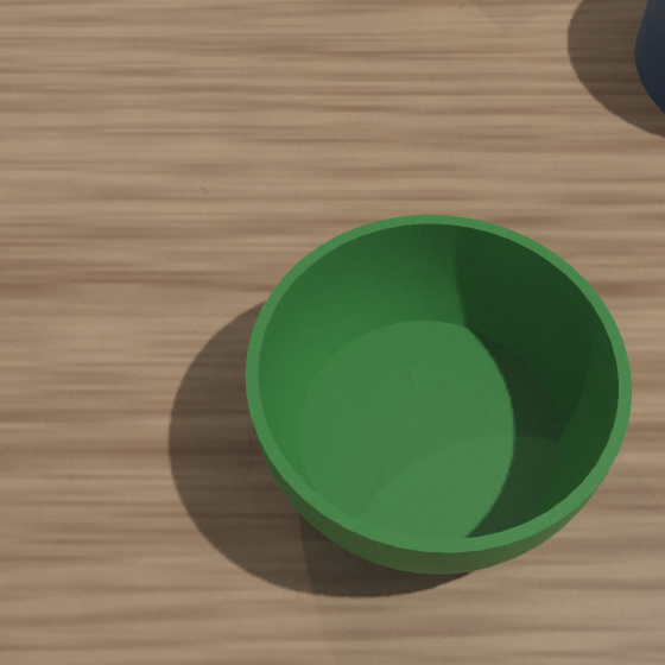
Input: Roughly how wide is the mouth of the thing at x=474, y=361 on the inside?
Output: 10 cm
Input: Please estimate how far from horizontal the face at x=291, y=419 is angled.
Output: 61 deg
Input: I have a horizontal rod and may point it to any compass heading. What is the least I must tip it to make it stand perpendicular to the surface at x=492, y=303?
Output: 22 deg
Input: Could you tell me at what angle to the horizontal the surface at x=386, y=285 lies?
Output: 73 deg
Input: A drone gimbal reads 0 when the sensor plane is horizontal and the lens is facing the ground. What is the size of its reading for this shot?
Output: 31 deg
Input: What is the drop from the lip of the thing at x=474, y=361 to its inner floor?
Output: 4 cm
